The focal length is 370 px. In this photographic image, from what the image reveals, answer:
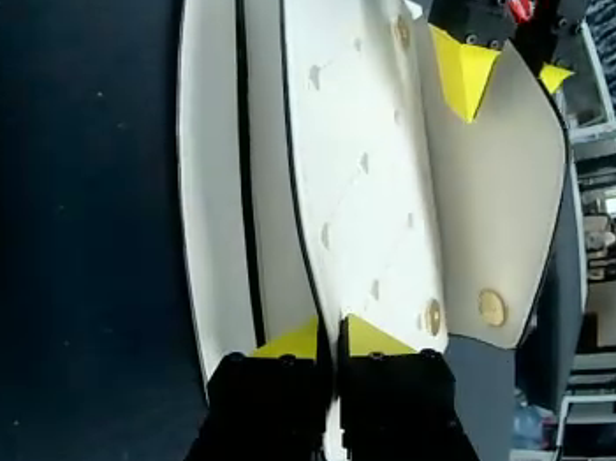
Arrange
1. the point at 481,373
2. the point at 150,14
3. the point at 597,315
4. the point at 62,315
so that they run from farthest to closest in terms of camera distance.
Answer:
the point at 597,315
the point at 481,373
the point at 150,14
the point at 62,315

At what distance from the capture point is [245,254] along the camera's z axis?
0.139 meters

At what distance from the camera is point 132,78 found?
0.397 ft

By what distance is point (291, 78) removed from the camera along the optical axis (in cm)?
10.2

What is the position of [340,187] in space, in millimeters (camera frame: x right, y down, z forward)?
(10, -14, 119)

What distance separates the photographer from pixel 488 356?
356mm

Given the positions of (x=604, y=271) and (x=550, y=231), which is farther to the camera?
(x=604, y=271)

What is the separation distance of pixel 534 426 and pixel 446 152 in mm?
3224

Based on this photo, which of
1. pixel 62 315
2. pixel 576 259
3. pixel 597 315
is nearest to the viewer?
pixel 62 315

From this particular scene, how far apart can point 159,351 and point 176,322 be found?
13 mm

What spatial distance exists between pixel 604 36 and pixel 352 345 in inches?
111.20

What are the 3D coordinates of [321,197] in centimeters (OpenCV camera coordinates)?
(0.4, -1.0, 11.1)

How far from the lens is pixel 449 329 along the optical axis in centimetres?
19.6

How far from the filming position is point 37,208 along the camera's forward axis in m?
0.096

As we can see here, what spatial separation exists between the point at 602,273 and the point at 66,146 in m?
4.951

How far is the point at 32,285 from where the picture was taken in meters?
0.094

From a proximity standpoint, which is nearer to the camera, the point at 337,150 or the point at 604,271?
the point at 337,150

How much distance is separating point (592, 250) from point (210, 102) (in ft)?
17.232

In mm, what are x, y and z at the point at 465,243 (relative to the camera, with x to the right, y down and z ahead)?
(79, 8, 177)

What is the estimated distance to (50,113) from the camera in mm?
99

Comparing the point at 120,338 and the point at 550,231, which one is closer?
the point at 120,338

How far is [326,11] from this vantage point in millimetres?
117

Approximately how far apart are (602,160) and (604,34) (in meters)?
0.896
